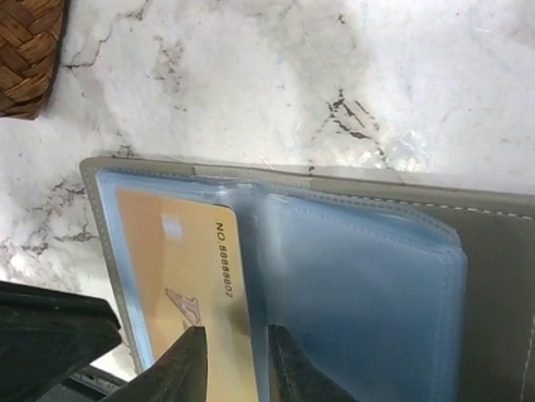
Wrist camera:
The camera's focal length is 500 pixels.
Along the image's horizontal axis, which side of the gold credit card near column 181, row 242 do the jaws fall on?
right

Would going 60 millimeters forward take the gripper's fingertips beyond the gold credit card near column 181, row 242? (yes/no)
yes

